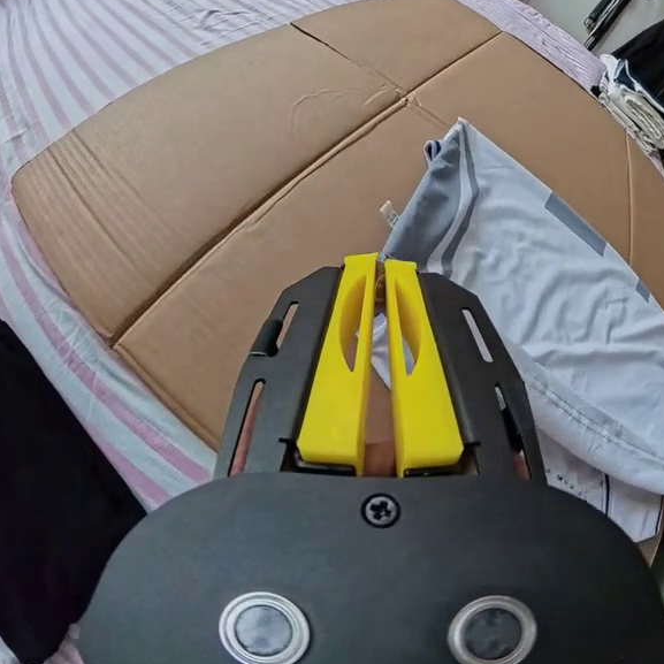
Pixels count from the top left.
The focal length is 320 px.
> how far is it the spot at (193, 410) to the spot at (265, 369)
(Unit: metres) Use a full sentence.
A straight line from the spot at (193, 410) to the spot at (265, 369) would be 0.211 metres long.
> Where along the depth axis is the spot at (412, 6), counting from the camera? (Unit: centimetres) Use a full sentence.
The estimated depth of the spot at (412, 6) from the camera is 50.4 centimetres.
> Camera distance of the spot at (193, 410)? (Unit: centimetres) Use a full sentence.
Along the camera's viewing axis, the spot at (193, 410) is 26.1 centimetres out.
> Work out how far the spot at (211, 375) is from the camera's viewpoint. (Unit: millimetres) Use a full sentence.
The distance between the lens and the spot at (211, 375) is 270 millimetres.
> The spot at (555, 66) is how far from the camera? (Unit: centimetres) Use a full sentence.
The distance from the camera to the spot at (555, 66) is 60.1 centimetres.
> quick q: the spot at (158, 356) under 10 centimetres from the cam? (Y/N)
N.
